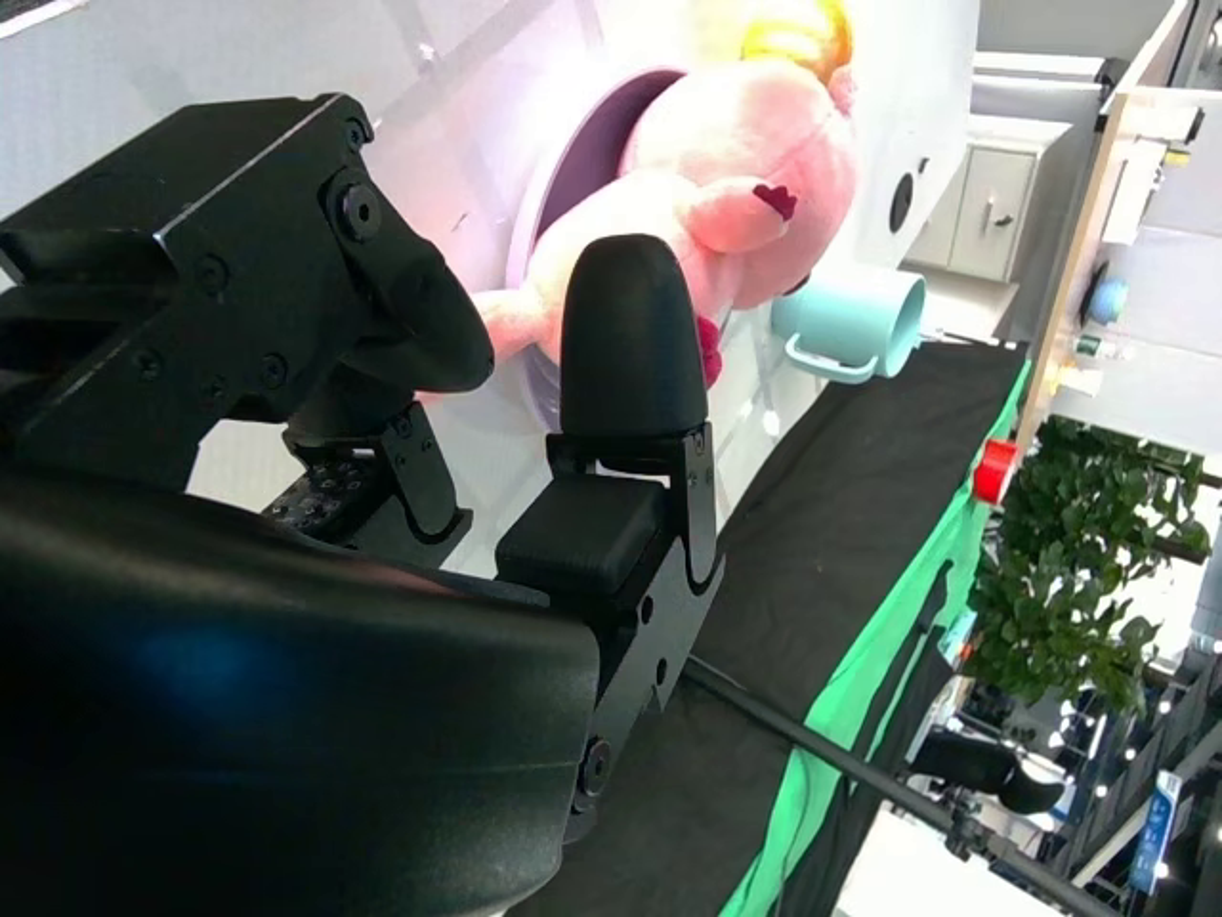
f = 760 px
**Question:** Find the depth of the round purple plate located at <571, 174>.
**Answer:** 343 mm.

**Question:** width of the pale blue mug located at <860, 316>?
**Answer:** 110 mm.

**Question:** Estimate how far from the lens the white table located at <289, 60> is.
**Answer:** 232 mm.

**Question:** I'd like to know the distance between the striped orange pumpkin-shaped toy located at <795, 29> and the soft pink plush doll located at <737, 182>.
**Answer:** 195 mm.

